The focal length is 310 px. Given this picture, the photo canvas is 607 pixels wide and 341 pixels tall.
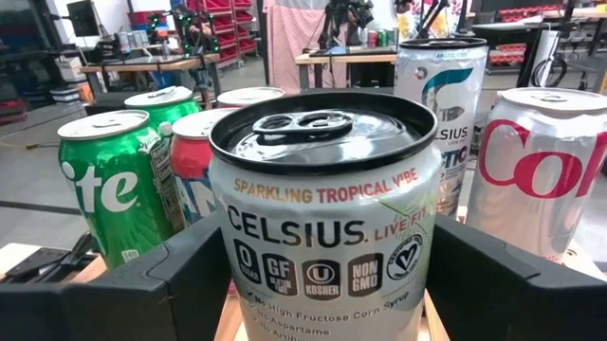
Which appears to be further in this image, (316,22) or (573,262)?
(316,22)

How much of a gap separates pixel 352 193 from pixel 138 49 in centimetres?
366.4

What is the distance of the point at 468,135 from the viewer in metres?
0.209

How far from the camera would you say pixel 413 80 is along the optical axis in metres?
0.199

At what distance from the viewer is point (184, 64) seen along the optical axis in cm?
287.5

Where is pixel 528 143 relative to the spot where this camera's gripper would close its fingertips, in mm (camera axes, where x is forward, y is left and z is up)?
(68, -121, 33)

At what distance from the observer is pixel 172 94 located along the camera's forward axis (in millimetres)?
259

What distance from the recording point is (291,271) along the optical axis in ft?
0.224

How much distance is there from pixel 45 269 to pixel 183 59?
288.8cm

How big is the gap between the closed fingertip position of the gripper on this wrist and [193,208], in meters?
0.108

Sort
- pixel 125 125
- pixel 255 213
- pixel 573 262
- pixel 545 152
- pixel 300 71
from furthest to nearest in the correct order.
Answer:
pixel 300 71 → pixel 573 262 → pixel 125 125 → pixel 545 152 → pixel 255 213

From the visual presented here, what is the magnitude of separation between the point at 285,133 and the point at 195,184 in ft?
0.379

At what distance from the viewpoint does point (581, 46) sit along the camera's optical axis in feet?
10.091

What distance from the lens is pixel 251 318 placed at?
83 mm

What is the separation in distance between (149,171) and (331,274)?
0.169 meters

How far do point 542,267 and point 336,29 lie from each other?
131.91 inches

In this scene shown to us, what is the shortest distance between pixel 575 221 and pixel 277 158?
0.721ft

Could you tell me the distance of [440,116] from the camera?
7.83 inches

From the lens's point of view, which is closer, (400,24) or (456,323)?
(456,323)

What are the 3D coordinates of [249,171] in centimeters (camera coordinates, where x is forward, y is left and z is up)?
(6.4, 1.1, -0.1)

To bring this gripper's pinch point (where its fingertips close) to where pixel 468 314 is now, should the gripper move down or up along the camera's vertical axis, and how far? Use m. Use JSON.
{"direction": "down", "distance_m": 0.018}

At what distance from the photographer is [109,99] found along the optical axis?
9.906 feet

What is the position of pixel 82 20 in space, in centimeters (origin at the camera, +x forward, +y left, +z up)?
(310.8, 223.0, 150.4)

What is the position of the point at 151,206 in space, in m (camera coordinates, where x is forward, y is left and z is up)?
(0.205, 0.100, -0.026)

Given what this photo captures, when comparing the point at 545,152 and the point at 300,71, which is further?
the point at 300,71

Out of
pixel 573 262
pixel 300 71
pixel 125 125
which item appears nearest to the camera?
pixel 125 125

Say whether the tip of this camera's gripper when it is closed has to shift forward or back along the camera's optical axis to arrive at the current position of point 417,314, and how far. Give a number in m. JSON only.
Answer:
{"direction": "back", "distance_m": 0.024}
